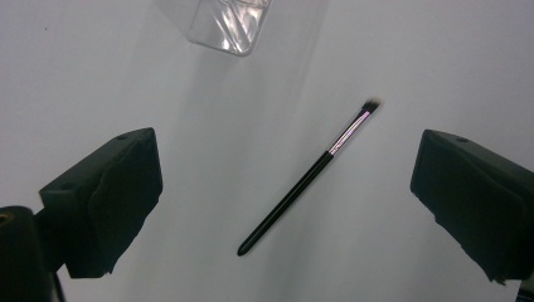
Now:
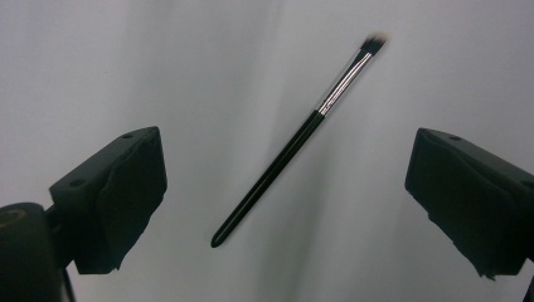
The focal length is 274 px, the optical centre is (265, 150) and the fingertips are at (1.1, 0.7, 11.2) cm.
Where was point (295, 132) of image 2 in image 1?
[311, 166]
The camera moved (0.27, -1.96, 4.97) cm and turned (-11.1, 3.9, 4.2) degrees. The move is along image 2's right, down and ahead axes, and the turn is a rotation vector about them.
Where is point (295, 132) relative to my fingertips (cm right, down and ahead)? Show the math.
Same point in image 1: (311, 166)
Lens distortion: small
With the camera's turn undone = (311, 166) rotated by (11.1, -3.9, -4.2) degrees = (291, 110)
Disparity in y = 110 - 132 = -22 px
Pixels from centre = 110 - 150 = -40 px
Depth = (focal length · move down - pixels from centre · move ahead) / disparity = (274 · (-1.96) - (-40) · 4.97) / (-22) = (-537.04 - (-198.8)) / (-22) = -338.24 / (-22) = 15.4 cm
Right of the camera = (x - centre x) · depth / focal length = (295 - 265) · 15.4 / 274 = 1.7 cm
Down from the camera = (y - centre y) · depth / focal length = (132 - 150) · 15.4 / 274 = -1.0 cm
Offset = (right, down, depth) - fingertips = (1.7, -1.0, 15.4) - (1.1, 0.7, 11.2) = (0.6, -1.7, 4.2) cm
Is that point where the fingertips would close? no
